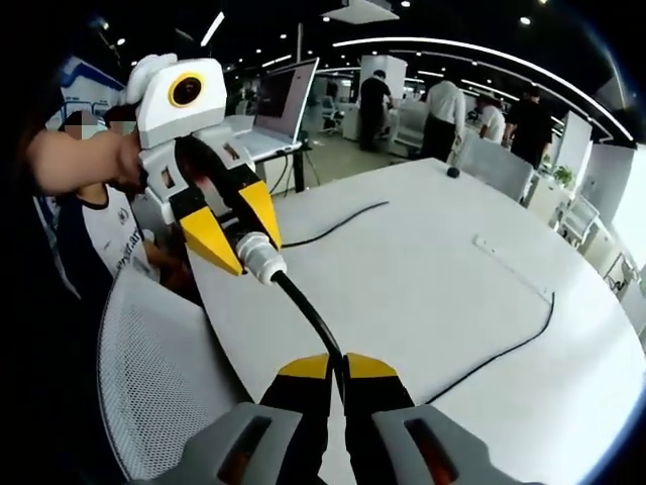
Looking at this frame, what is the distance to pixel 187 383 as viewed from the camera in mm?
177

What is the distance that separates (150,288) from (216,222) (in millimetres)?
224

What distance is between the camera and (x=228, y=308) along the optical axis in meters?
0.315

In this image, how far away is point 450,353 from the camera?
10.41 inches

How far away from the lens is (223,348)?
0.860ft

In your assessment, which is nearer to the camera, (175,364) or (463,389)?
(175,364)

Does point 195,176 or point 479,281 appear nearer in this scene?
point 195,176

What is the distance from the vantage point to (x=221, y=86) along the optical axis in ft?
0.362

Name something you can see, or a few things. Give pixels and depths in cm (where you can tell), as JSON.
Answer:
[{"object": "black cable", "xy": [308, 312]}, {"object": "gland", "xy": [256, 253], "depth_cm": 11.0}]

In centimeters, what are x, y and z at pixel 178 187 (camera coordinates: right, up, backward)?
(-9.9, 4.1, -10.8)

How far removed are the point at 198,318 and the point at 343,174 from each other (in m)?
2.511

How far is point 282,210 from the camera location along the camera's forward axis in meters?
0.528

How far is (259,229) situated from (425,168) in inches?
36.80

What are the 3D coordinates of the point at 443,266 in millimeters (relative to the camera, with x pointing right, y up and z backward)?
(234, -32, -403)

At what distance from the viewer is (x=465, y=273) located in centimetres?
38.9

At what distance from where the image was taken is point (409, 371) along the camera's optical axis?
0.819ft

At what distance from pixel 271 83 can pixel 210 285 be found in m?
0.647

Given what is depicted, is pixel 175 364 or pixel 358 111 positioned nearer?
pixel 175 364
